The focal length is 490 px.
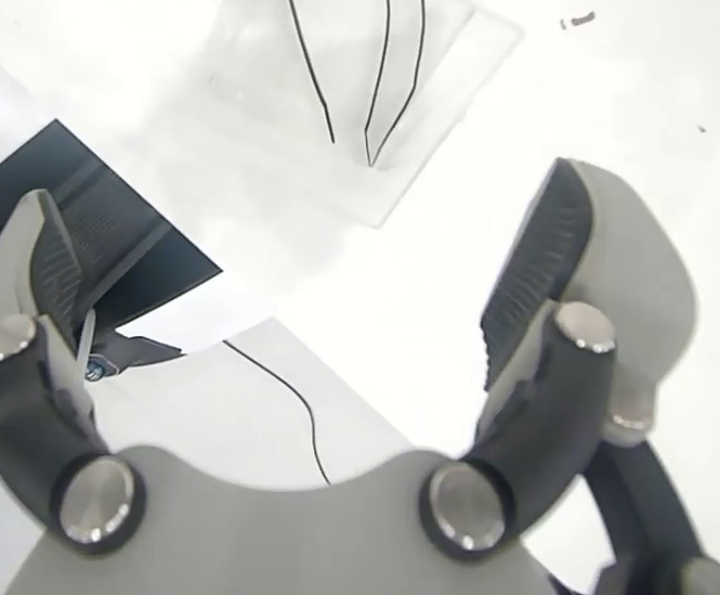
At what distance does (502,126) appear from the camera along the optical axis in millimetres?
213

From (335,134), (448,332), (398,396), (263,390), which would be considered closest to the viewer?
(335,134)

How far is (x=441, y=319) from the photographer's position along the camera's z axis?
11.94 inches

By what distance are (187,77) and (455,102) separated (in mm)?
119

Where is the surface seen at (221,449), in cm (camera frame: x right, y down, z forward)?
(-48.0, 48.4, 177.0)

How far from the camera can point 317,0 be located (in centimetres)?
16.9

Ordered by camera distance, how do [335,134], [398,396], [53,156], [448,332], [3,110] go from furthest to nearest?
[53,156], [3,110], [398,396], [448,332], [335,134]

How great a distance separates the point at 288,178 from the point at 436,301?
0.11m

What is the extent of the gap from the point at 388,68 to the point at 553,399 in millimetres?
157

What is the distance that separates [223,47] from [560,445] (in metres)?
0.18

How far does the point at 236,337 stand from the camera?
4.488 feet

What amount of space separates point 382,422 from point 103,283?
1.09 m

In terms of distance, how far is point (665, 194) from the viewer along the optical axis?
0.24 meters

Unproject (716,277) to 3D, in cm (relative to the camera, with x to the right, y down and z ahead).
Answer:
(17.7, -1.6, 28.1)

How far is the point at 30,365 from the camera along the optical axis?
0.07 meters

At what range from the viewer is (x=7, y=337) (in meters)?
0.07

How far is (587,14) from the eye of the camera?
0.587 feet

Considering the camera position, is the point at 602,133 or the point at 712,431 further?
the point at 712,431

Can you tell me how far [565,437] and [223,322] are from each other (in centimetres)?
75.3

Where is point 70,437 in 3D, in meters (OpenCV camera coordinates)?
(-0.039, 0.018, 0.068)

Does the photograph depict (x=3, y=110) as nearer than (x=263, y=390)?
Yes

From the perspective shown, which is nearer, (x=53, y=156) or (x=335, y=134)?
(x=335, y=134)

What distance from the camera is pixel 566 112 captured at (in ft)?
0.69
